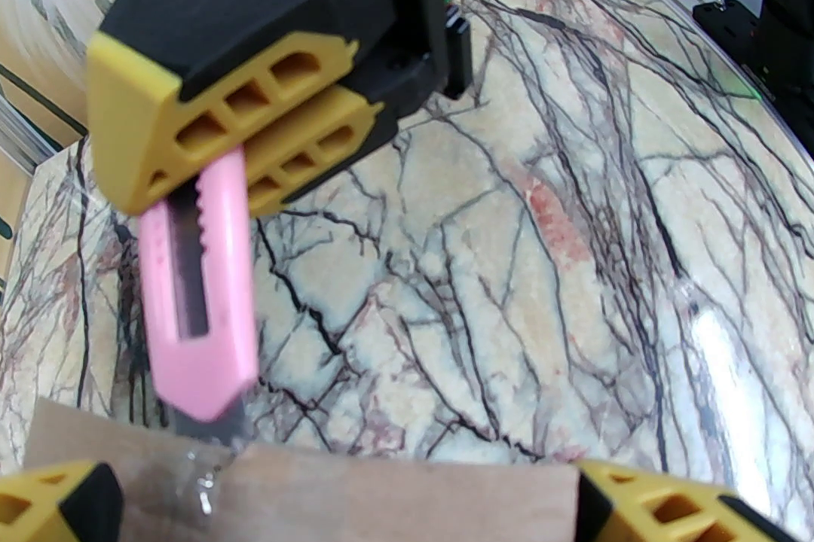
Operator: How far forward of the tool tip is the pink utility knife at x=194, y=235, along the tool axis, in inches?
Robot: 1.6 in
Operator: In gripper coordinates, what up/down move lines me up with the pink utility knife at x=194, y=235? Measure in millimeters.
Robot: up 34 mm
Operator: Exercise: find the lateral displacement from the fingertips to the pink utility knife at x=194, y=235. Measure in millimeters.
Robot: left 25 mm
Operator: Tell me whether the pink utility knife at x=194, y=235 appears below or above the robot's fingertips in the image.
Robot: above
